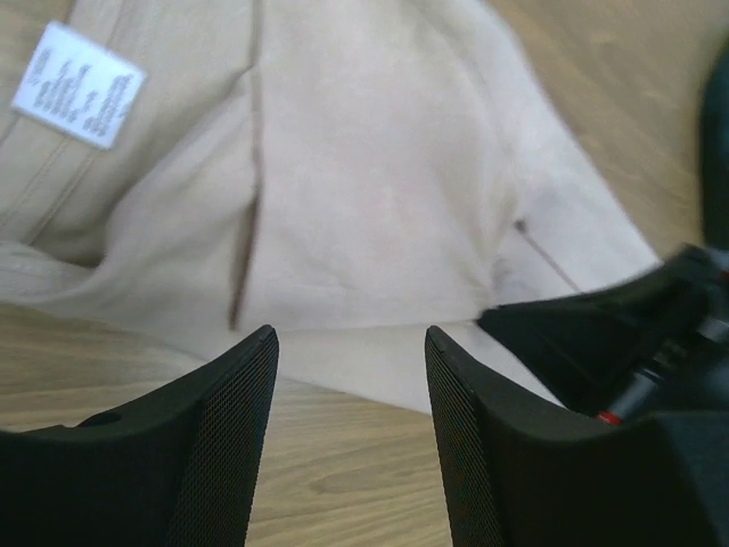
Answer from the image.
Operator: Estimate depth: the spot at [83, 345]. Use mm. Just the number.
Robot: 174
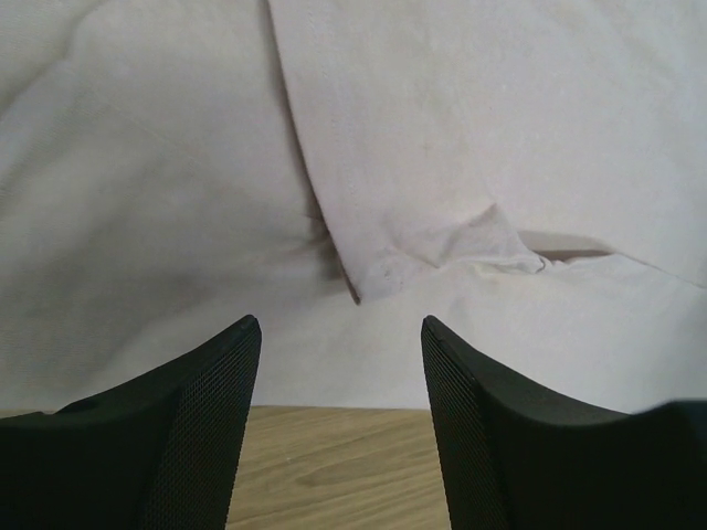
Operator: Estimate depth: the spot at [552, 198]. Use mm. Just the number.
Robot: 238
